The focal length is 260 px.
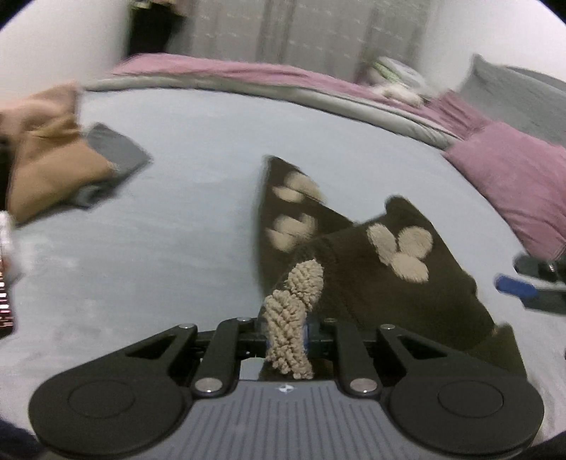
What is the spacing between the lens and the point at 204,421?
0.048 metres

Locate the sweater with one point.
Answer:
[371,269]

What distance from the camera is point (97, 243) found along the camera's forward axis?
0.954 ft

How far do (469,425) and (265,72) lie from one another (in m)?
1.167

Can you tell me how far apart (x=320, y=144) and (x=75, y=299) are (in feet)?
2.079

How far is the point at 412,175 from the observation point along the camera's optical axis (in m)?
0.655

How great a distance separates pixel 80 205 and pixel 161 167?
0.174 meters

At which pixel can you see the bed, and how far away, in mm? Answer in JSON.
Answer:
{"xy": [159, 248], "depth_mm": 313}

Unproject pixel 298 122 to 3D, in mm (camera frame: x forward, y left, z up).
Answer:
(765, -41, 385)

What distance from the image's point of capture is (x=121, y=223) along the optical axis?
32.7 centimetres

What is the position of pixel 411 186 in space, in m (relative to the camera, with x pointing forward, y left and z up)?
(0.597, -0.316, 0.147)

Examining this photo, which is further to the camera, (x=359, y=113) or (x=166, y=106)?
(x=359, y=113)

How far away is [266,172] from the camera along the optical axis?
45.5cm

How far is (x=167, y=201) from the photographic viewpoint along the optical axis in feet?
1.250

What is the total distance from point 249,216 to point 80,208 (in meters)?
0.283

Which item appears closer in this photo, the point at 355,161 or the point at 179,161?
the point at 179,161

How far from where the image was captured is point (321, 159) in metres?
0.588

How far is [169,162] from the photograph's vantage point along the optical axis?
1.521 feet

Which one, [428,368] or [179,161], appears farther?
[179,161]
